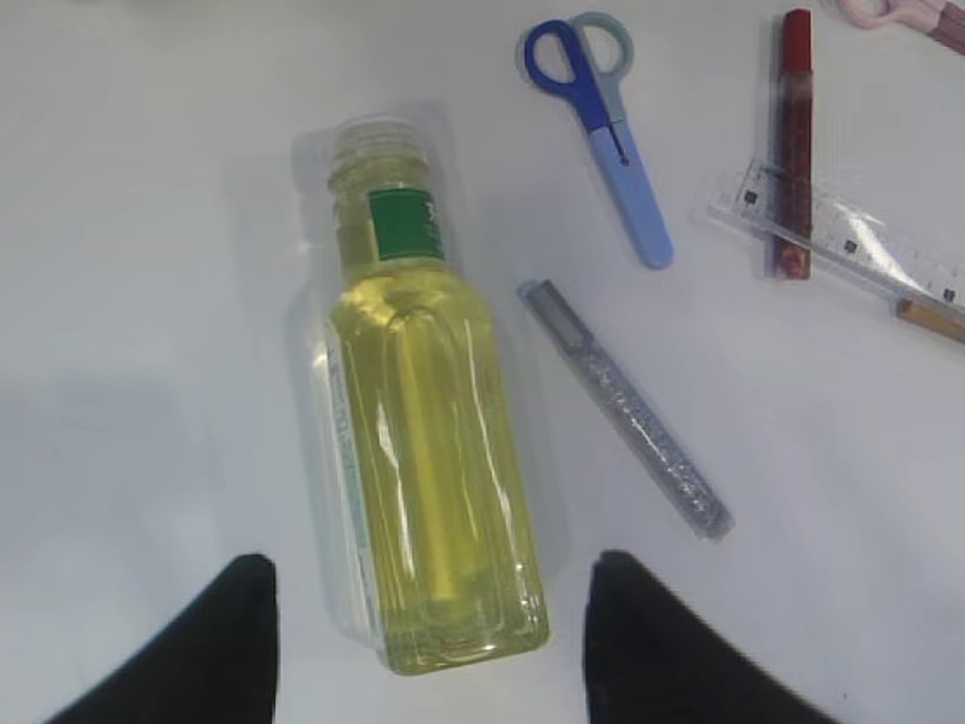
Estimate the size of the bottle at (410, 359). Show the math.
True size ≈ 20.0 cm
Endpoints: (366, 120), (468, 663)
Size in the image = sqrt((468 - 366)^2 + (663 - 120)^2) = 552 px
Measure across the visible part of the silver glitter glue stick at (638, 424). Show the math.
True size ≈ 13.1 cm
Endpoints: (529, 282), (723, 535)
Size in the image = sqrt((723 - 529)^2 + (535 - 282)^2) = 319 px
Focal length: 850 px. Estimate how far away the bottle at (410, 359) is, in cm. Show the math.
Depth = focal length * true size / size in the image = 850 * 20.0 / 552 = 30.8 cm
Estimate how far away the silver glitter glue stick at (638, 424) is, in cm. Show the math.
Depth = focal length * true size / size in the image = 850 * 13.1 / 319 = 34.9 cm
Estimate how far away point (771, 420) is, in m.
0.371
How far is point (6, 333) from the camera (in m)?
0.336
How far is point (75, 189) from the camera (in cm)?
34.9
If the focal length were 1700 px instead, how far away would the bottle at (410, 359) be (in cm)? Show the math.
Depth = focal length * true size / size in the image = 1700 * 20.0 / 552 = 61.6 cm
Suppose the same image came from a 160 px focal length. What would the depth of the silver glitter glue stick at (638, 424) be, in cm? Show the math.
Depth = focal length * true size / size in the image = 160 * 13.1 / 319 = 6.6 cm
